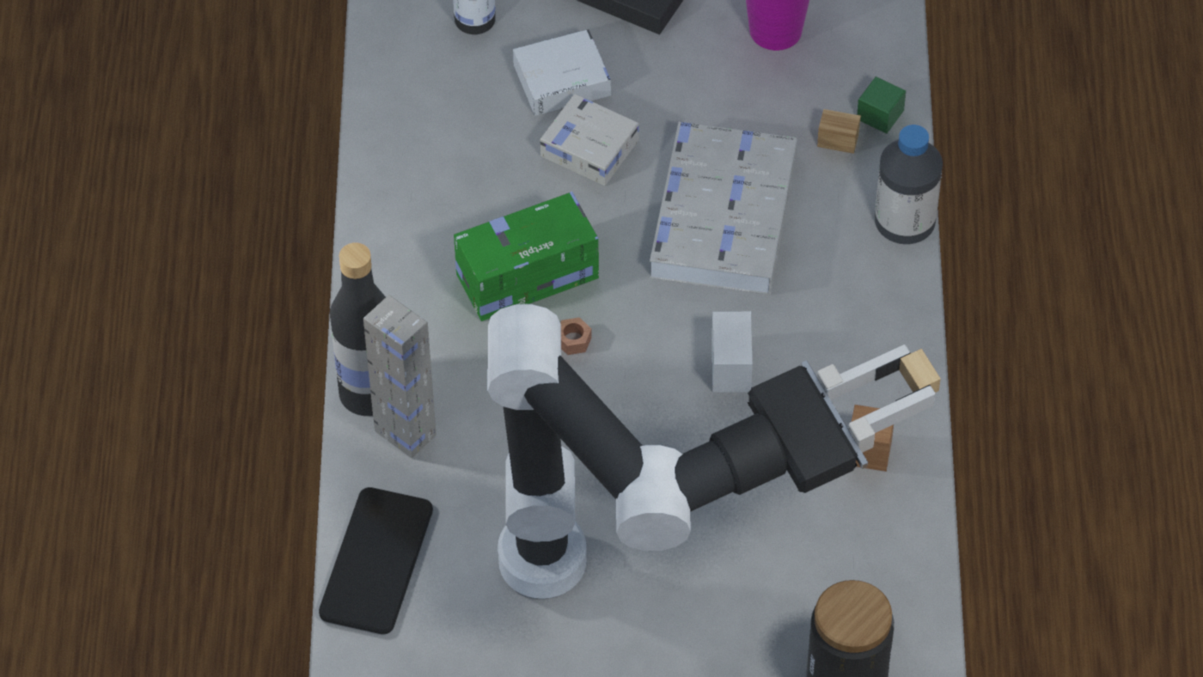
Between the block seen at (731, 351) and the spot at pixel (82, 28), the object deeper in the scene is the spot at pixel (82, 28).
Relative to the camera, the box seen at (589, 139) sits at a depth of 3.8 meters.
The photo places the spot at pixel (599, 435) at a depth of 3.2 meters.
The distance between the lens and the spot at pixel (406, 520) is 3.5 meters.
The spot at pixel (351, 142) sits 3.8 meters from the camera.
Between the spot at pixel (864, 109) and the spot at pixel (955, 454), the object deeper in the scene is the spot at pixel (955, 454).
